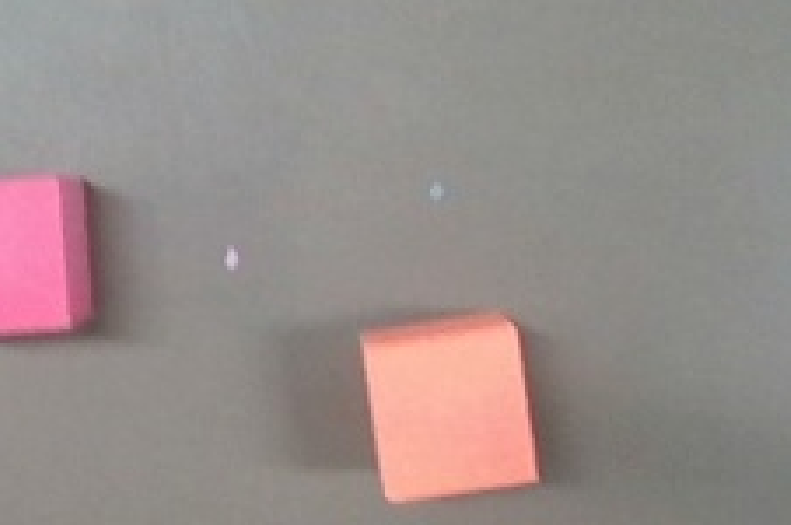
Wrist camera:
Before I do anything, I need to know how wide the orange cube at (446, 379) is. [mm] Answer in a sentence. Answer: The physical width of the orange cube at (446, 379) comes out to 60 mm.
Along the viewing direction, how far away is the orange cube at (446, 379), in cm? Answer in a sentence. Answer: Along the camera's viewing axis, the orange cube at (446, 379) is 52.4 cm out.
